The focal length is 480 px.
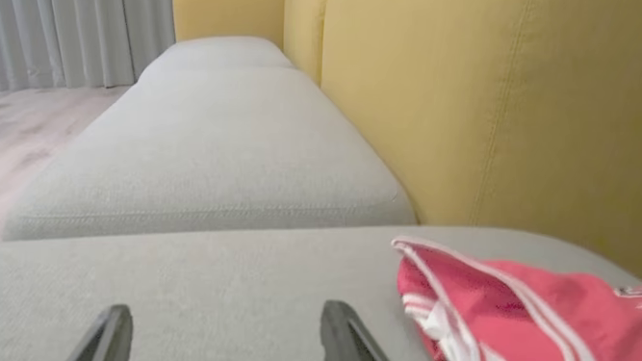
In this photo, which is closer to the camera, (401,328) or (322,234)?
(401,328)

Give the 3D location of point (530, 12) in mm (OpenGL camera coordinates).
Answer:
(196, 157, -544)

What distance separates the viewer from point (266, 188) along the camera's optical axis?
0.618 m

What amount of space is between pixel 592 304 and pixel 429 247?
0.094 metres

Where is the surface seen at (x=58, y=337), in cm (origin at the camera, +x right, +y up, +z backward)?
(-15.9, -9.3, -25.4)

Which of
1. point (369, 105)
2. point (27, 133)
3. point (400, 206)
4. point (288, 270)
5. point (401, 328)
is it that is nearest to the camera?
point (401, 328)

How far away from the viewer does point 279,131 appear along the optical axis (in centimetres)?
80.6

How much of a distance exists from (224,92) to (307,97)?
0.630ft

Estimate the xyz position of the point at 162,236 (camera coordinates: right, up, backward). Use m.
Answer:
(-0.147, -0.049, -0.426)

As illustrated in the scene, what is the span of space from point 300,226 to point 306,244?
189mm

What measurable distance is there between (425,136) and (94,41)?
132.44 inches

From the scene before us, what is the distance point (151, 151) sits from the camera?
0.689 m

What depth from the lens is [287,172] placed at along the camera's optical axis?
65.7 centimetres

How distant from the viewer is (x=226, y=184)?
0.619 m

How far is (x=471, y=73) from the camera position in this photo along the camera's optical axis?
0.604 metres

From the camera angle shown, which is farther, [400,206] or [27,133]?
[27,133]

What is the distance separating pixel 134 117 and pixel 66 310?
677 millimetres

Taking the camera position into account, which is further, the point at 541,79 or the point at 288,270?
the point at 541,79

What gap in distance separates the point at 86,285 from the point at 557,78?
19.40 inches

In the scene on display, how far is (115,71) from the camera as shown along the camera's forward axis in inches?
137.68

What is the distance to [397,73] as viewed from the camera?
850 millimetres

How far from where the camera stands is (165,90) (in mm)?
1170

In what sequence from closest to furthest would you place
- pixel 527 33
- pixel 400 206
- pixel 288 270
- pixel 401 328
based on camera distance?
pixel 401 328
pixel 288 270
pixel 527 33
pixel 400 206
